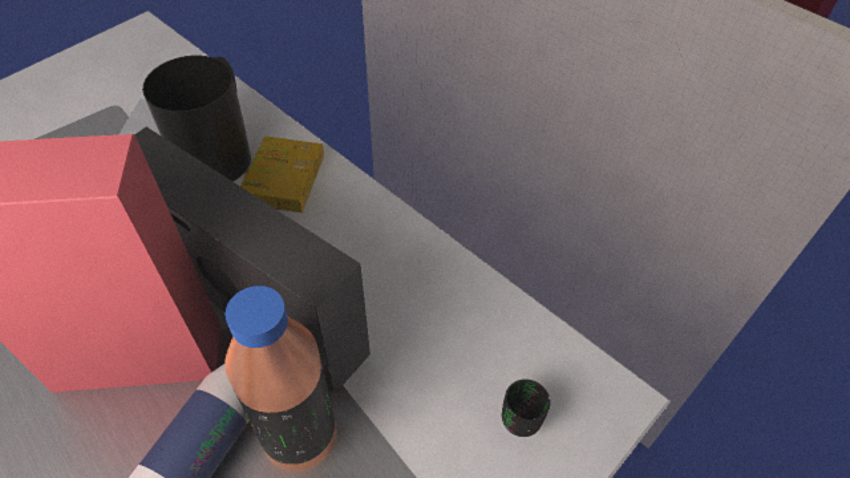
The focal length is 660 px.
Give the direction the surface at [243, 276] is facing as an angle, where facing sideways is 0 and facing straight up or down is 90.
~0 deg.
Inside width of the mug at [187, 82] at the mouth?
~7.3cm.
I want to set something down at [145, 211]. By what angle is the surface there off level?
~90 deg.
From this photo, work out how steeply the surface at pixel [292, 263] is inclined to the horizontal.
~0 deg.
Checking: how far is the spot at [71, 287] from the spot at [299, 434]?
~16.2cm.
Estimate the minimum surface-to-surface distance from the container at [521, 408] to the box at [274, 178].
~24.9cm.
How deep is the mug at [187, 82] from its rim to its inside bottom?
~9.1cm.
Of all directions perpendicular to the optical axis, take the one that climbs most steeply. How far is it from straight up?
~52 deg.
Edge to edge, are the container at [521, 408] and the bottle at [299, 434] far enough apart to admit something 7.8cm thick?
Yes.
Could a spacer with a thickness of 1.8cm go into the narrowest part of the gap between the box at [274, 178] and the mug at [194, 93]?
No.
